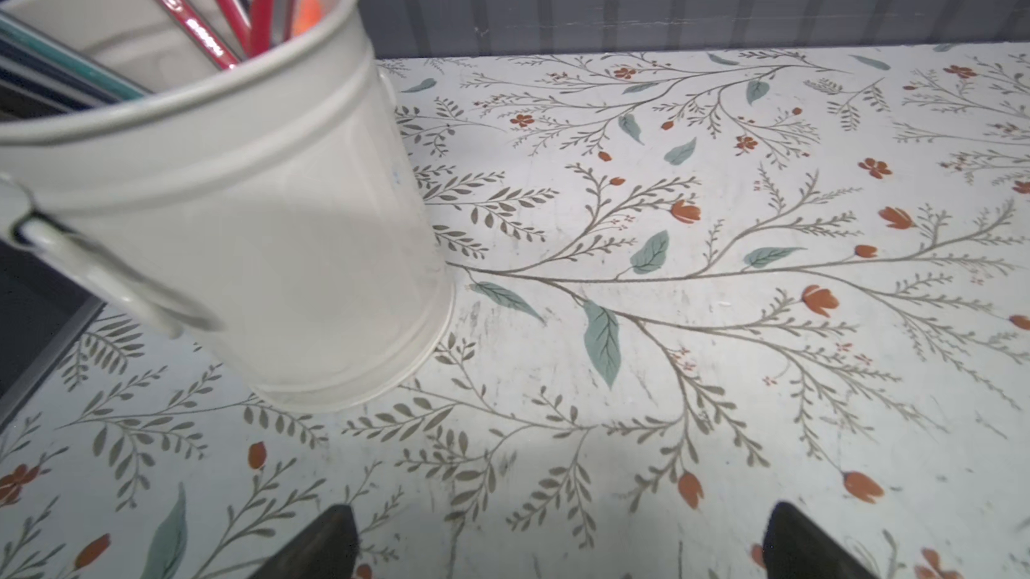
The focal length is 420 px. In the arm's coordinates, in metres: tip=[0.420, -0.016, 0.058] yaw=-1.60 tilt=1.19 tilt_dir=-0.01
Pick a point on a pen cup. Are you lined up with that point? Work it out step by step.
Pen cup: at (231, 191)
Where the gripper would land, going straight down: (565, 565)
Gap right in the picture ~ -0.072 m
Gap up in the picture ~ 0.052 m
Picture right, in the arm's axes = (cos(yaw), sin(yaw)) = (cos(-1.60), sin(-1.60)) = (-0.029, -1.000)
Picture up, in the arm's axes = (-sin(yaw), cos(yaw)) = (1.000, -0.029)
Move = gap right * picture right + gap up * picture up = -0.072 * (-0.029, -1.000) + 0.052 * (1.000, -0.029) = (0.054, 0.070) m
Target = tip + move = (0.420, -0.016) + (0.054, 0.070) = (0.474, 0.054) m
Distance to move = sqrt(0.054**2 + 0.070**2) = 0.088 m
Lined up (within 0.02 m)? 0.088 >= 0.02, so no
